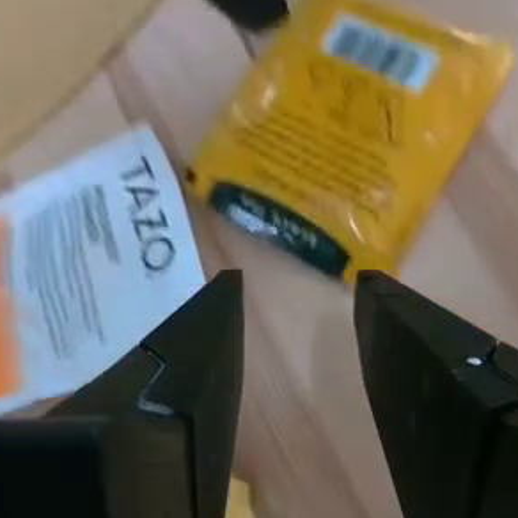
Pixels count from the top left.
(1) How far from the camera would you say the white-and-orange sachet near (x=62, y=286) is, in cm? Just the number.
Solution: 16.6
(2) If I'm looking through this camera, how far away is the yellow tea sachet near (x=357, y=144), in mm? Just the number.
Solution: 152
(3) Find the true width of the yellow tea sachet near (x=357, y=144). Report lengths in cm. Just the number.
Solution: 6.4
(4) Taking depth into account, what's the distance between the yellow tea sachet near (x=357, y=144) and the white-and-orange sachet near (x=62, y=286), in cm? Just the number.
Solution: 9.2
